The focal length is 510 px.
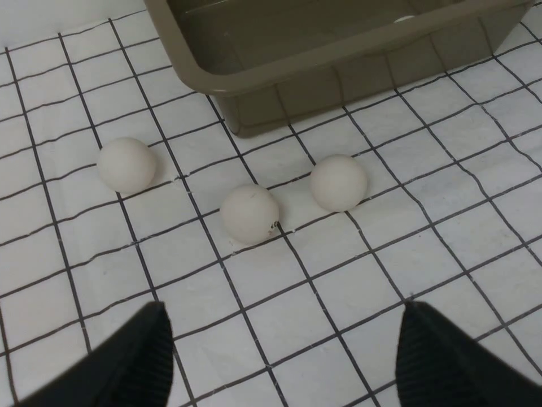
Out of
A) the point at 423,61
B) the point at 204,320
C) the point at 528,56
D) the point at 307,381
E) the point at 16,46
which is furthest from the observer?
the point at 16,46

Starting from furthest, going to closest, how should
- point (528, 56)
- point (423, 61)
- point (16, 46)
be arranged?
point (16, 46) > point (528, 56) > point (423, 61)

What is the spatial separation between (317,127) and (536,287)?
195 millimetres

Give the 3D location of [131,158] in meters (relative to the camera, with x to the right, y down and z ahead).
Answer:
(-0.098, -0.032, 0.362)

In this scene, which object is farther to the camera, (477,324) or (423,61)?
(423,61)

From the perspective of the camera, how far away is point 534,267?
0.340 meters

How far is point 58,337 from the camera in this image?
12.76 inches

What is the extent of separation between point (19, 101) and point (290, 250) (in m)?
0.270

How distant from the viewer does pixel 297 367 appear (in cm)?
30.9

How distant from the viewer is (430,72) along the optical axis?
1.402ft

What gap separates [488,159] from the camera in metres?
0.388

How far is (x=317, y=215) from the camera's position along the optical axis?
0.367m

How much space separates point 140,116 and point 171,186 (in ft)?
0.256

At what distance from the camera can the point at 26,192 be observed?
38.6 cm

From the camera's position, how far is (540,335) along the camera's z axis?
1.036 ft

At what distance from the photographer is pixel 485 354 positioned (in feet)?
0.295

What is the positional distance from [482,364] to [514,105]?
382mm

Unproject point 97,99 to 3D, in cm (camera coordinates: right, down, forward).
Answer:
(-14.7, -8.8, 43.5)

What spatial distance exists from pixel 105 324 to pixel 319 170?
17.4cm

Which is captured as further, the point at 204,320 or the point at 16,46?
the point at 16,46

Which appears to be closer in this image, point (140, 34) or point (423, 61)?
point (423, 61)

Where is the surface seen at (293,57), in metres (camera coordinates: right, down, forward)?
(0.015, -0.093, 0.324)

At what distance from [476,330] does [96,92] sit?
13.79 inches
